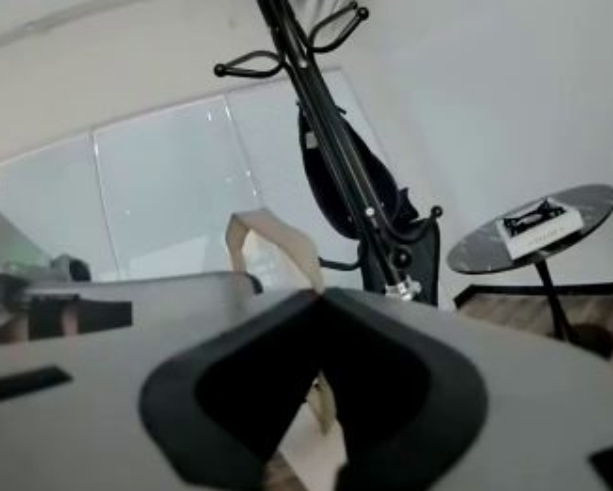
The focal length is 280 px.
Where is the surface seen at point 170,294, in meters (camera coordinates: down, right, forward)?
(0.022, -0.054, 0.114)

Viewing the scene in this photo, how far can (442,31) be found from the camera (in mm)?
1375

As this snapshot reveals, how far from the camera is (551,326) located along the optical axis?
4.652ft

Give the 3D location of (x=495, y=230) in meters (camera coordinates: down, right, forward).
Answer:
(-0.024, 0.944, 1.294)

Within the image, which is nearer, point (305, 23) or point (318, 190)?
point (318, 190)

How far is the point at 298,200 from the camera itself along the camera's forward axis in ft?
6.833

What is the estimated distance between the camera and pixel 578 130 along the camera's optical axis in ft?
3.262

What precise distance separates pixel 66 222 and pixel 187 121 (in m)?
1.165

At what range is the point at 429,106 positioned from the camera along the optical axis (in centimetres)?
183.6

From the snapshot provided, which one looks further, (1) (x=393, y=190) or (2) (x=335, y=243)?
(2) (x=335, y=243)

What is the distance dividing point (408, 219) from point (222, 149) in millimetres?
1412

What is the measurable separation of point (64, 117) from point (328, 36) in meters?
2.438

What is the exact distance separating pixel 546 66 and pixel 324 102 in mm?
1459

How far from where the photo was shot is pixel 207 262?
1.947m

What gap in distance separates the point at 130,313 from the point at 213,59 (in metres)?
2.469

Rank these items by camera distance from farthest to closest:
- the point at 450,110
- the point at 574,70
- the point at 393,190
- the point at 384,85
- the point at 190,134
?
the point at 384,85, the point at 190,134, the point at 450,110, the point at 574,70, the point at 393,190

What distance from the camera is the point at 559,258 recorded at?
1.474 m

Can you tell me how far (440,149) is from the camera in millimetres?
1950

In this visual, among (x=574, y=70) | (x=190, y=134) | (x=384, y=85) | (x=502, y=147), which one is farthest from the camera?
(x=384, y=85)

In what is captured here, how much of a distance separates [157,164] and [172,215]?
388mm

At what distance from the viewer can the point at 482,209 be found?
1.869 meters

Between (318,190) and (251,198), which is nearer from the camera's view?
(318,190)

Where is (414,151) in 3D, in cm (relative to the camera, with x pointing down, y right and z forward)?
(-77.1, 94.2, 225.0)
